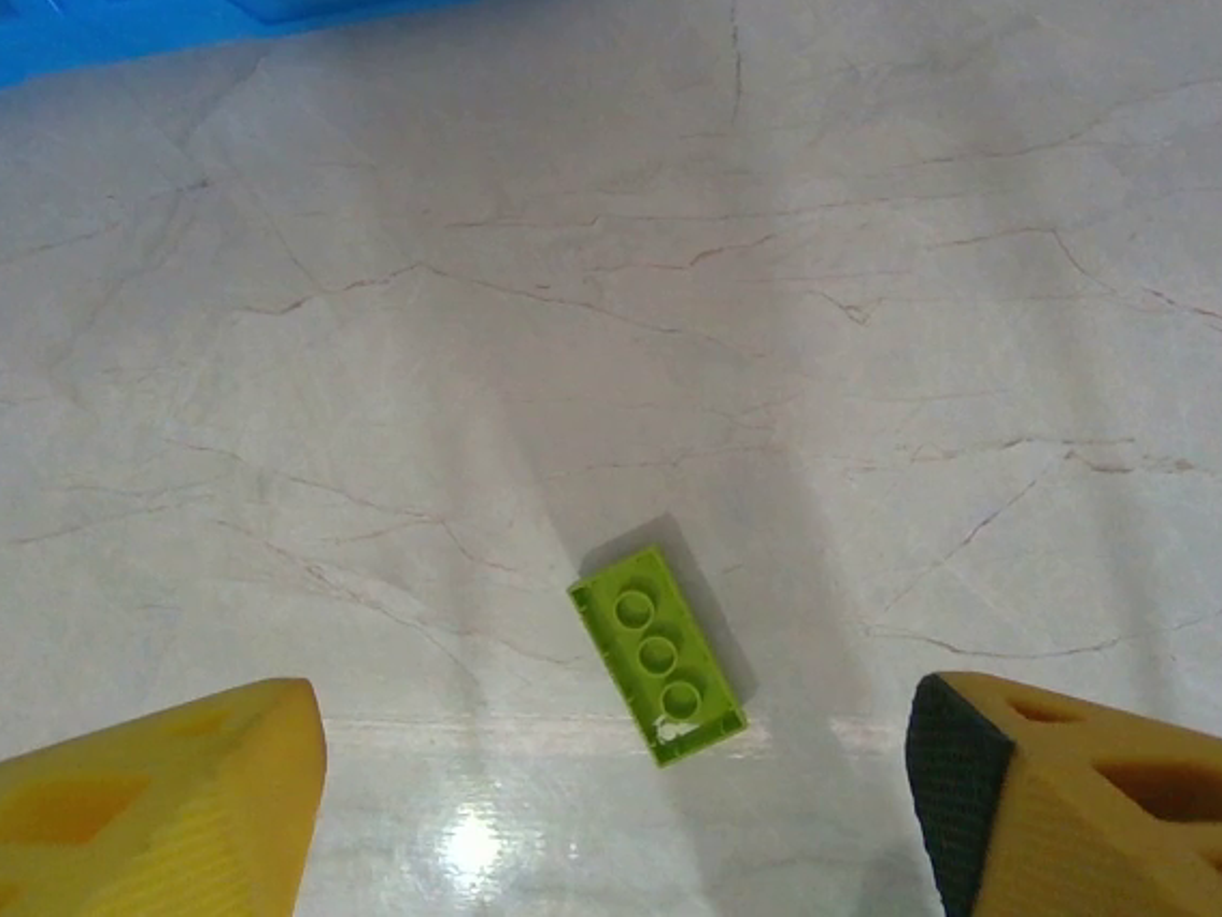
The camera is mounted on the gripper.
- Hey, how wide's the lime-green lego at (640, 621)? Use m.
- It's about 0.032 m across.
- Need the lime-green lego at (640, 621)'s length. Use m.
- Approximately 0.064 m.
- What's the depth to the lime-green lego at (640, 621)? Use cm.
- About 27.0 cm.
